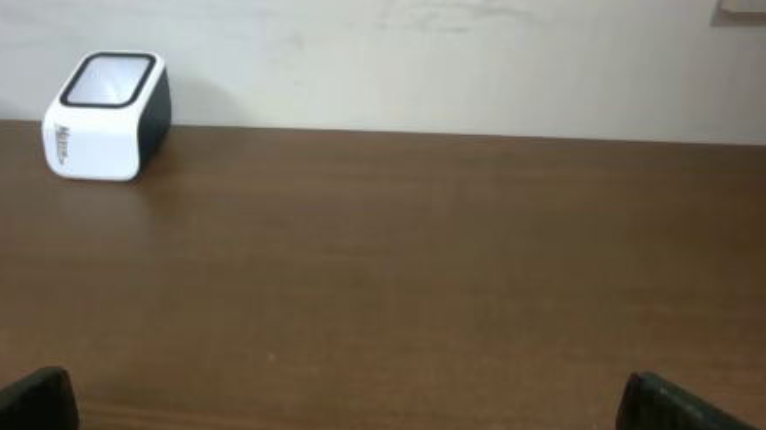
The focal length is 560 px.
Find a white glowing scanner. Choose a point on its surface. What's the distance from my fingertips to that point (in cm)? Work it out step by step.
Where the fingertips would meet: pixel (343, 399), depth ~ 9.5 cm
White glowing scanner: pixel (109, 116), depth ~ 49.8 cm
Ahead = object depth - fingertip depth = 49.8 - 9.5 = 40.3 cm
Right of the fingertips ~ -20.8 cm
Down from the fingertips ~ -10.3 cm
Total distance = sqrt(ahead**2 + right**2 + down**2) = sqrt(40.3**2 + (-20.8)**2 + (-10.3)**2) = 46.5 cm
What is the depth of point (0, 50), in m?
0.61
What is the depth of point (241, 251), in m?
0.43
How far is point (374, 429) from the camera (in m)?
0.29
